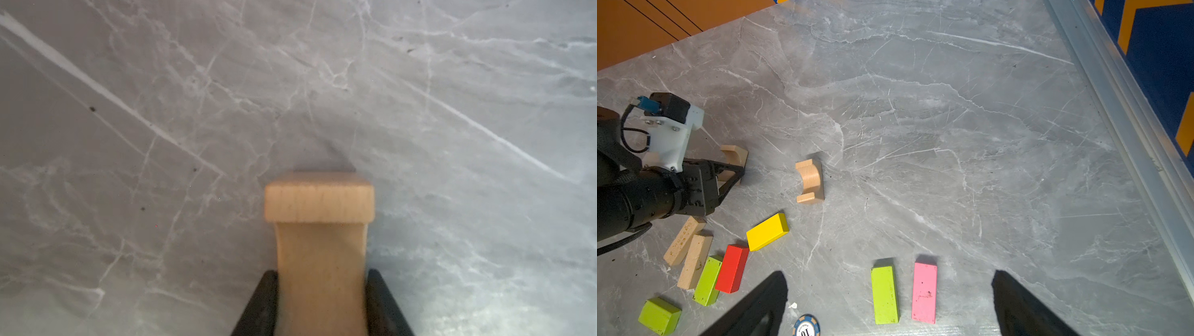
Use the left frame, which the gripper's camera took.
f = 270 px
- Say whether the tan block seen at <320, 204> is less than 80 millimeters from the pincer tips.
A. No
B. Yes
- B.
